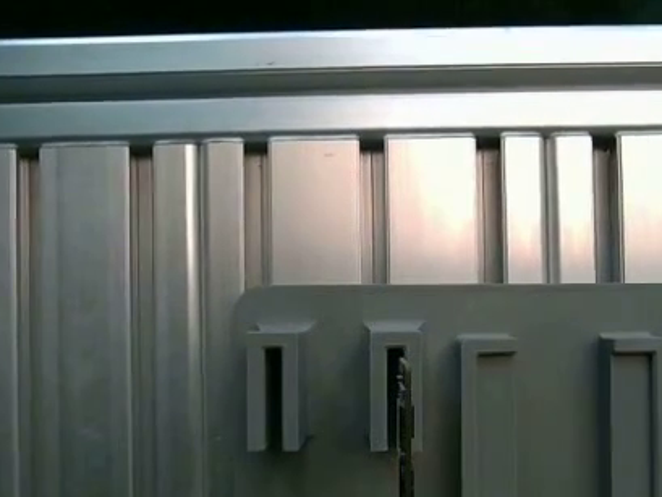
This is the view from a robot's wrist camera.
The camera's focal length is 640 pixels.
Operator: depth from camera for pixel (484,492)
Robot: 7.6 inches
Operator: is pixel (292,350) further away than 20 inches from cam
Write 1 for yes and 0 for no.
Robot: 0
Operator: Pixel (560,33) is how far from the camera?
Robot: 8.7 inches
